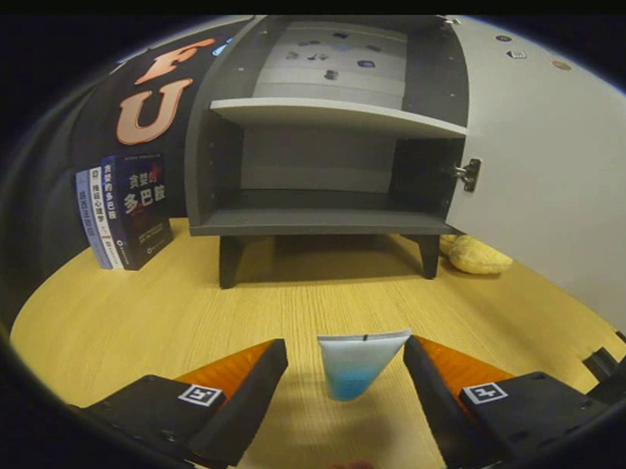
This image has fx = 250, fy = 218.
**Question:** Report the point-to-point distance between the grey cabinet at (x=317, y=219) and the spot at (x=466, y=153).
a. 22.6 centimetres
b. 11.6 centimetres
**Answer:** a.

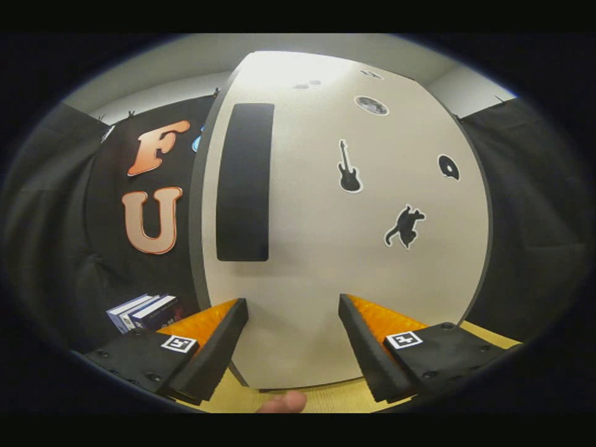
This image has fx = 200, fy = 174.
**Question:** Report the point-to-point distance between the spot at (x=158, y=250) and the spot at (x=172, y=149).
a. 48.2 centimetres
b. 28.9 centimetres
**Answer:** a.

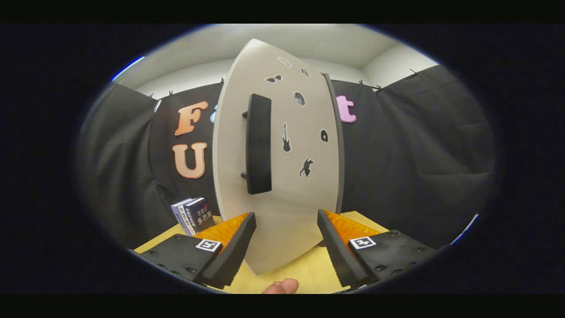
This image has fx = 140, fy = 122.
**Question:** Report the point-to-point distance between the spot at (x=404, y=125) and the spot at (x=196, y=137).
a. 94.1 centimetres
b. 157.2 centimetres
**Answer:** b.

